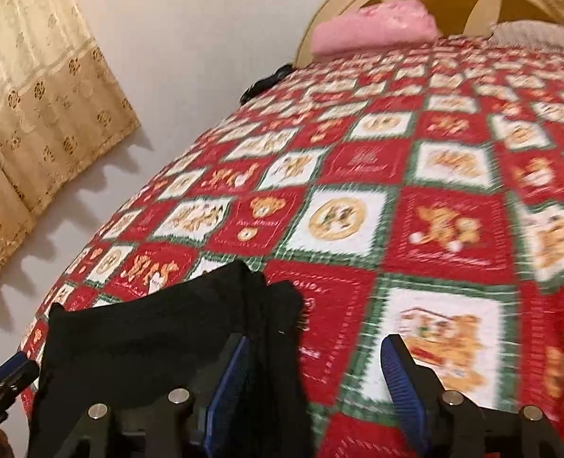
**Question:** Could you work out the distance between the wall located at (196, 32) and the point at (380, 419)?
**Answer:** Approx. 196.9 centimeters

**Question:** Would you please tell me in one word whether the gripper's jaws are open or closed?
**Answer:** Open

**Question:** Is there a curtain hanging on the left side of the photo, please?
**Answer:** Yes, there is.

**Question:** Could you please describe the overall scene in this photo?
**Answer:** The photo shows a bed with a patchwork-patterned cover in red, white and green, decorated with teddy bears. A piece of black fabric lies near the front, and a pink item rests at the far end by the headboard. A pale wall and a patterned beige curtain are on the left, and parts of a gripper show along the bottom edge.

